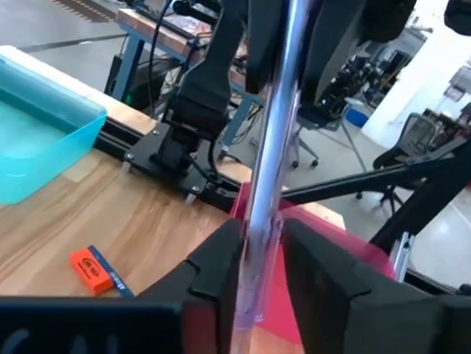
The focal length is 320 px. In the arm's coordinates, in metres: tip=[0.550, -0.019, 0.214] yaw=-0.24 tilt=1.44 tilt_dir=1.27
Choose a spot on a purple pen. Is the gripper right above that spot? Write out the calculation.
Purple pen: at (271, 147)
Going straight down, the gripper lands at: (267, 235)
Gap right in the image ≈ -0.013 m
Gap up in the image ≈ 0.000 m
Image right, in the arm's axes = (cos(yaw), sin(yaw)) = (cos(-0.24), sin(-0.24)) = (0.971, -0.238)
Image up, in the arm's axes = (-sin(yaw), cos(yaw)) = (0.238, 0.971)
Move = gap right × image right + gap up × image up = -0.013 × (0.971, -0.238) + 0.000 × (0.238, 0.971) = (-0.013, 0.003) m
New position = tip + move = (0.550, -0.019) + (-0.013, 0.003) = (0.537, -0.016) m
Length of the move = √((-0.013)² + 0.003²) = 0.013 m
Lined up (within 0.02 m)? 0.013 < 0.02, so yes
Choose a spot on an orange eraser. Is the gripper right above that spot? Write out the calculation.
Orange eraser: at (97, 272)
Going straight down, the gripper lands at: (267, 235)
Gap right in the image ≈ -0.068 m
Gap up in the image ≈ 0.150 m (as if seen from straight overhead; perspective puts the point's pixel below the landing spot)
Image right, in the arm's axes = (cos(yaw), sin(yaw)) = (cos(-0.24), sin(-0.24)) = (0.971, -0.238)
Image up, in the arm's axes = (-sin(yaw), cos(yaw)) = (0.238, 0.971)
Move = gap right × image right + gap up × image up = -0.068 × (0.971, -0.238) + 0.150 × (0.238, 0.971) = (-0.030, 0.162) m
New position = tip + move = (0.550, -0.019) + (-0.030, 0.162) = (0.520, 0.143) m
Length of the move = √((-0.030)² + 0.162²) = 0.165 m
Lined up (within 0.02 m)? 0.165 ≥ 0.02, so no
